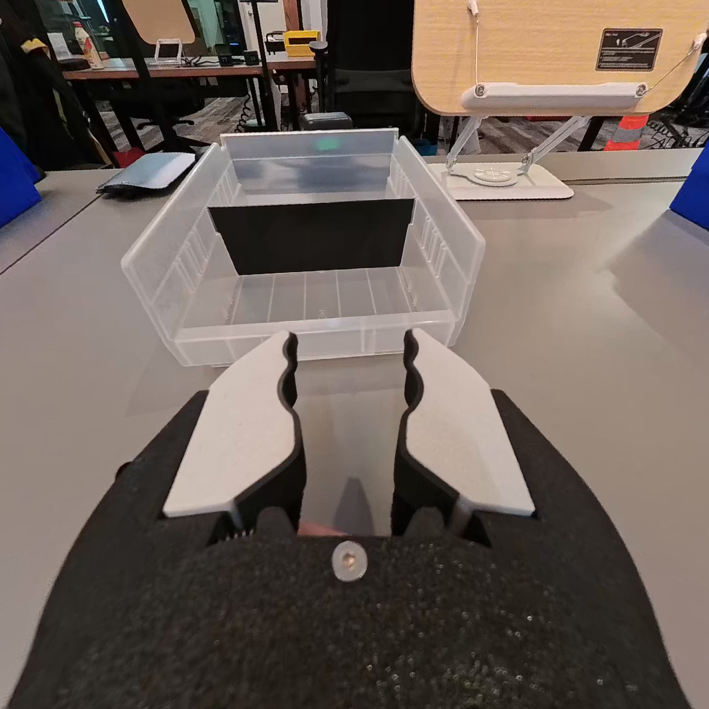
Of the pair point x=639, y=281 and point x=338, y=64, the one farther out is point x=338, y=64.
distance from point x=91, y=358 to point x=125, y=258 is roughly 144 millimetres
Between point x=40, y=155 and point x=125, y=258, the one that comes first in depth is point x=125, y=258.
